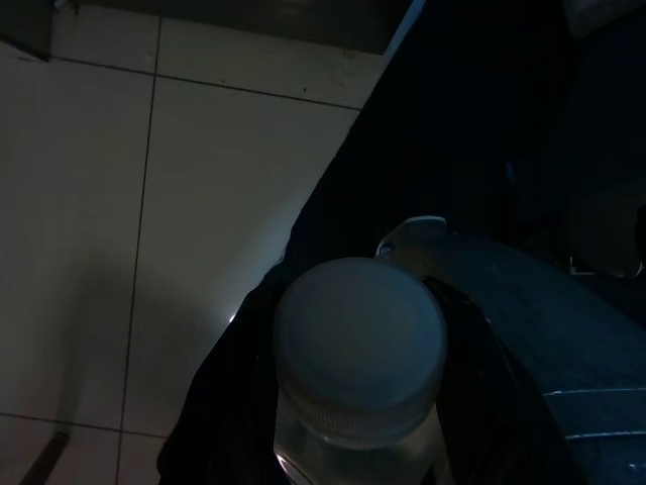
What distance is the pale cap @ column 358, row 345 from the camera at? Reply in plain English.
Answer: It's about 7.8 cm away.
Which is the more distant of the point at column 412, row 354 and the point at column 136, row 83? Reply in plain English.
Answer: The point at column 136, row 83 is further away.
How far does the camera sit from the point at column 149, row 164? Reply in plain English.
Answer: Looks like 62.0 cm.
What is the true 3D distance from the pale cap @ column 358, row 345 to the point at column 419, row 371? Reply in plain English.
Answer: It comes to 1.2 cm.
Camera distance of the point at column 312, row 344? Reply in plain English.
Answer: Maybe 7.9 cm.
How far away from the viewer does the point at column 392, row 416 sit? Reply in plain English.
Answer: Depth: 7.6 cm.
Estimate the camera's range to the point at column 419, row 371. Reply in plain English.
Answer: 7.7 cm.
Estimate how far from the lens the point at column 272, row 95 is. Reply in plain English.
Answer: 59.5 cm.
